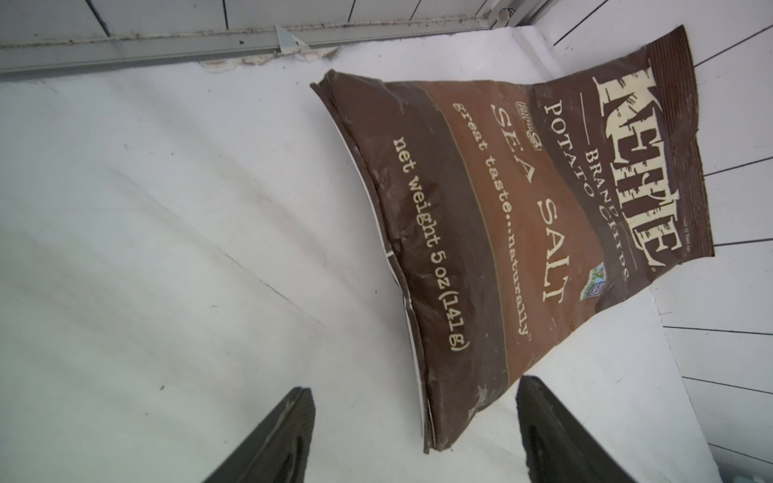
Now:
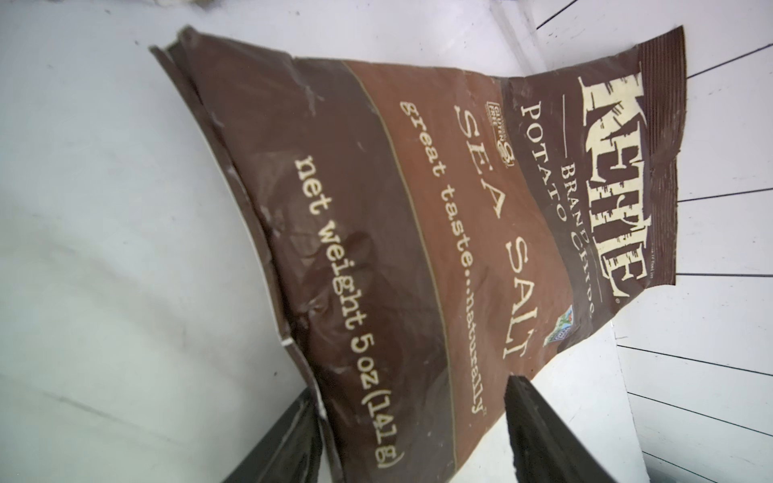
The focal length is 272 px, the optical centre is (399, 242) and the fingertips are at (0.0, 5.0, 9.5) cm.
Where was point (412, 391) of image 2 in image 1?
[473, 295]
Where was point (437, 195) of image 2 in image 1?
[482, 162]
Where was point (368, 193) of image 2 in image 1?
[440, 156]
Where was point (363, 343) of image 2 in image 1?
[438, 257]
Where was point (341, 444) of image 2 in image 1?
[424, 333]
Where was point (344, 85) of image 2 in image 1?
[418, 95]
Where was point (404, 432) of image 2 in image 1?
[469, 325]
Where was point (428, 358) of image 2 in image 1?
[483, 274]
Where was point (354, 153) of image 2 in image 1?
[428, 134]
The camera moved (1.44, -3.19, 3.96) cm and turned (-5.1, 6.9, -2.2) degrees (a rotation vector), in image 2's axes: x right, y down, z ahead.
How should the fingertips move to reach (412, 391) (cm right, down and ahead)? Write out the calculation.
In image 1: (473, 295)
Lens distortion: small
Without the rotation = (473, 295) rotated by (5.1, -6.9, 2.2) degrees = (436, 271)
Parallax in y = 271 − 391 = -120 px
Pixels from centre = 271 − 242 = 29 px
Depth = (focal length × move down − pixels from centre × move ahead) / parallax = (272 × (-3.19) − 29 × 3.96) / (-120) = (-867.68 − 114.84) / (-120) = -982.52 / (-120) = 8.2 cm
Right of the camera ≈ 0.4 cm
Down from the camera ≈ 4.2 cm
From the fingertips = (right, down, depth) − fingertips = (0.4, 4.2, 8.2) − (0.0, 5.0, 9.5) = (0.4, -0.8, -1.3) cm
If I closed now, would that point be between the fingertips? maybe
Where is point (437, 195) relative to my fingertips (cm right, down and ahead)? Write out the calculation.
In image 1: (482, 162)
Lens distortion: small, but non-square pixels can throw off triangulation
Estimated depth ≈ 9.1 cm
Right of the camera = (x − centre x) × depth / focal length = (437 − 399) × 9.1 / 272 = 1.3 cm
Down from the camera = (y − centre y) × depth / focal length = (195 − 242) × 9.1 / 272 = -1.6 cm
From the fingertips = (right, down, depth) − fingertips = (1.3, -1.6, 9.1) − (0.0, 5.0, 9.5) = (1.3, -6.6, -0.4) cm
If I closed now, would that point be between the fingertips? no
